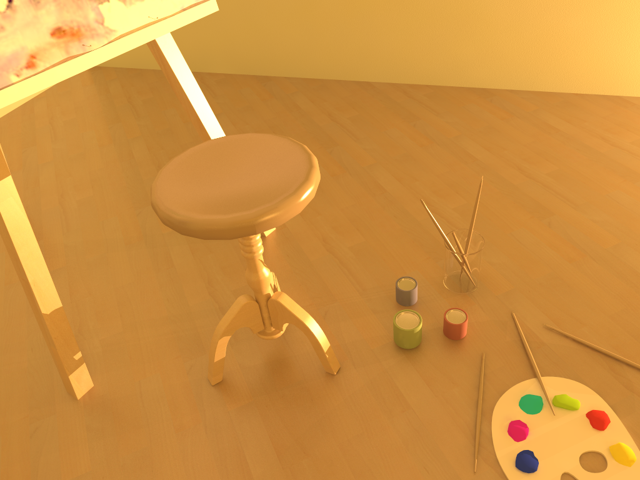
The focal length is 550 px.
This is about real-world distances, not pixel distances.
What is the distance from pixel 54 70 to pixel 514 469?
1267 mm

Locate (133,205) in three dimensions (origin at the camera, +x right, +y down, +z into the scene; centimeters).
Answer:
(-70, -13, 207)

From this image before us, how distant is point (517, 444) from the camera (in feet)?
3.90

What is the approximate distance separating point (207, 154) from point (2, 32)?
455 mm

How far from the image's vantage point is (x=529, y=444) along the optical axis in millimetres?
1184

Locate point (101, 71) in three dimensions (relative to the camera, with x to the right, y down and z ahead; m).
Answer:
(-1.27, -0.98, 3.22)

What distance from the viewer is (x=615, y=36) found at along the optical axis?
222 centimetres

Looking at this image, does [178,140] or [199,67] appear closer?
[178,140]

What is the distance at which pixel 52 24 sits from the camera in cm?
116

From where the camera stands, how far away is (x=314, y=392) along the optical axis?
1349mm

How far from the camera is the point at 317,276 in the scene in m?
1.67

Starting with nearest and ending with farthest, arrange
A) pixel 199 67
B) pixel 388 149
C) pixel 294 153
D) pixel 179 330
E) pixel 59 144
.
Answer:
pixel 294 153 → pixel 179 330 → pixel 388 149 → pixel 59 144 → pixel 199 67

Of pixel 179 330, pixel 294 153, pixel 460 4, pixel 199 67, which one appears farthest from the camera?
pixel 199 67

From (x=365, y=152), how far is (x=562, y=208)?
30.2 inches

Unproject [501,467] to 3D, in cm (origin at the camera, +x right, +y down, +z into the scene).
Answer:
(38, 47, 115)

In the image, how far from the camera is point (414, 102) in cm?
250

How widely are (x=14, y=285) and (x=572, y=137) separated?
206cm

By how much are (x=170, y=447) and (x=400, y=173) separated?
4.10 ft

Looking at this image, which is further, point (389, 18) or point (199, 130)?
point (389, 18)

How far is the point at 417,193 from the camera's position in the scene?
195 cm

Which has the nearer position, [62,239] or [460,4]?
[62,239]

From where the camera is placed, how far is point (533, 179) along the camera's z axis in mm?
1946

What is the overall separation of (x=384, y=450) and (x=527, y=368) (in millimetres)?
413
